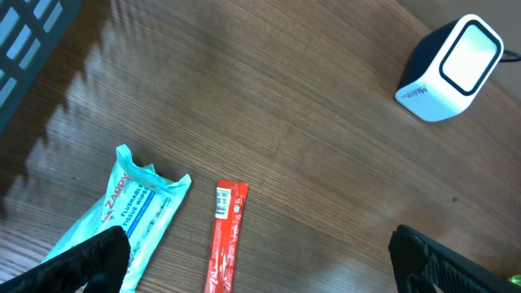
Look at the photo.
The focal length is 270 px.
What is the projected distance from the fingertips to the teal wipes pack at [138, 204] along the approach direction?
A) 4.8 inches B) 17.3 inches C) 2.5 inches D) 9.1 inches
A
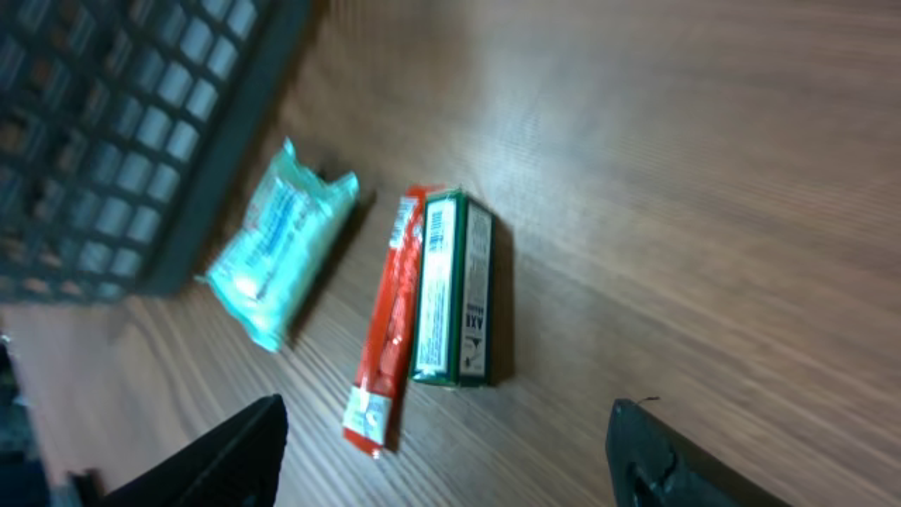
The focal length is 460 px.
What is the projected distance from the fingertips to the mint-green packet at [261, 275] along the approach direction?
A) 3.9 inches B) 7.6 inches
B
